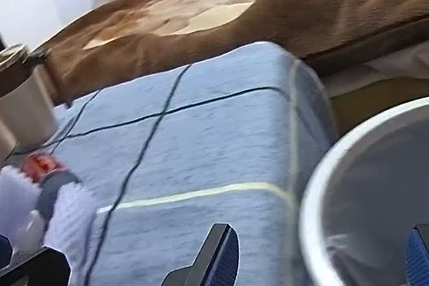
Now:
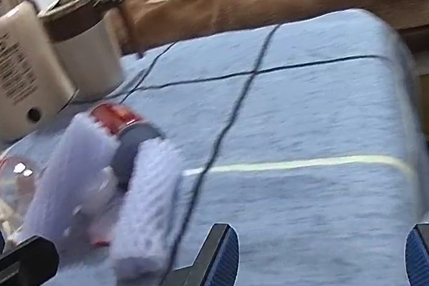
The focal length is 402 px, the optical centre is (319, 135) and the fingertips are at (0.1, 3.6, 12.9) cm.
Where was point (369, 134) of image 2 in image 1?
[249, 163]
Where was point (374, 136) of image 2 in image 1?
[253, 164]
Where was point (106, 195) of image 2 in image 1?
[35, 235]
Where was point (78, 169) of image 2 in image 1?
[7, 215]
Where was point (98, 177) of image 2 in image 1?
[25, 220]
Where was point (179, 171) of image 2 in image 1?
[92, 210]
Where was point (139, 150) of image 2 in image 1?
[58, 194]
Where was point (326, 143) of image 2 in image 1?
[212, 175]
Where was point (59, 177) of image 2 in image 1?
out of view
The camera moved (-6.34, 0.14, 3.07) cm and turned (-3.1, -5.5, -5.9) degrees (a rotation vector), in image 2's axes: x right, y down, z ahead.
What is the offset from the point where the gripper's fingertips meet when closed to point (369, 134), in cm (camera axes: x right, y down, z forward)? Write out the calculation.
Match in image 1: (249, 163)
Lens distortion: small
With the camera's turn undone = (249, 163) rotated by (3.1, 5.5, 5.9) degrees = (287, 136)
Shift in x = 287 - 369 = -82 px
Pixels from centre = 287 - 319 = -32 px
Depth = (focal length * move right - pixels from centre * move ahead) / shift = (402 * (-6.34) - (-32) * 3.07) / (-82) = (-2548.68 - (-98.24)) / (-82) = -2450.44 / (-82) = 29.9 cm
Right of the camera = (x - centre x) * depth / focal length = (369 - 319) * 29.9 / 402 = 3.7 cm
Down from the camera = (y - centre y) * depth / focal length = (134 - 135) * 29.9 / 402 = -0.1 cm
From the fingertips = (right, down, depth) - fingertips = (3.7, -0.1, 29.9) - (0.1, 3.6, 12.9) = (3.6, -3.7, 17.0) cm
Between the fingers? no
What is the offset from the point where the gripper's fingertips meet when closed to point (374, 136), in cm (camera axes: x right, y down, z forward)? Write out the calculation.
Match in image 1: (253, 164)
Lens distortion: small
With the camera's turn undone = (253, 164) rotated by (3.1, 5.5, 5.9) degrees = (291, 137)
Shift in x = 291 - 374 = -83 px
Pixels from centre = 291 - 319 = -28 px
Depth = (focal length * move right - pixels from centre * move ahead) / shift = (402 * (-6.34) - (-28) * 3.07) / (-83) = (-2548.68 - (-85.96)) / (-83) = -2462.72 / (-83) = 29.7 cm
Right of the camera = (x - centre x) * depth / focal length = (374 - 319) * 29.7 / 402 = 4.1 cm
Down from the camera = (y - centre y) * depth / focal length = (136 - 135) * 29.7 / 402 = 0.1 cm
From the fingertips = (right, down, depth) - fingertips = (4.1, 0.1, 29.7) - (0.1, 3.6, 12.9) = (4.0, -3.5, 16.8) cm
Between the fingers? no
